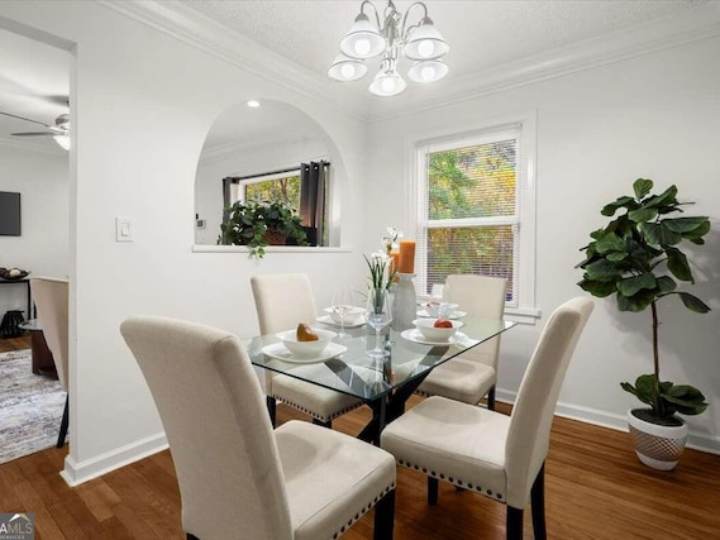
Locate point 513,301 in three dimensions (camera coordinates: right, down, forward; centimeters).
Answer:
(118, 24, 306)

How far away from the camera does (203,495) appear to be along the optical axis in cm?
100

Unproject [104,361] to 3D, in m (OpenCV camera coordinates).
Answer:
(-1.33, 0.47, 2.06)

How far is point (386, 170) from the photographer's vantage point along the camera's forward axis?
3652 mm

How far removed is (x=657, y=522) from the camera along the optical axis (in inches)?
66.9

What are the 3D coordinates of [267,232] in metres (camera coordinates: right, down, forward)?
(-0.69, -0.28, 2.96)

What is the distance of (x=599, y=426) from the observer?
2630 mm

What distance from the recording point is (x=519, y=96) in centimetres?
295

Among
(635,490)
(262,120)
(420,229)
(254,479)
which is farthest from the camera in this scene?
(262,120)

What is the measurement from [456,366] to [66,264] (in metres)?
6.11

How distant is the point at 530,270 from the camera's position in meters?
2.92

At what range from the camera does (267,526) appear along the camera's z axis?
0.89 m

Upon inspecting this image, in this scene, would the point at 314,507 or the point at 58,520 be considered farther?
the point at 58,520

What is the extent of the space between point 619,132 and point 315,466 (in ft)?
8.92

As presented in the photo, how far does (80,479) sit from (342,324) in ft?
4.93

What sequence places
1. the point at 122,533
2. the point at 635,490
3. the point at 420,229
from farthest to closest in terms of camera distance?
the point at 420,229
the point at 635,490
the point at 122,533

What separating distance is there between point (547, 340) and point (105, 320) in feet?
6.81

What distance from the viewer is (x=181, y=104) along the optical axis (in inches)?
91.8

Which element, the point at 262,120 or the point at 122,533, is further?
the point at 262,120

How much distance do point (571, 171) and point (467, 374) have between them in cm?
164

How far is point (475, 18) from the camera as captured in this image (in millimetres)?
2335

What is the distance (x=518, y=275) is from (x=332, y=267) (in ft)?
4.96

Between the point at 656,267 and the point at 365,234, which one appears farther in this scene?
the point at 365,234
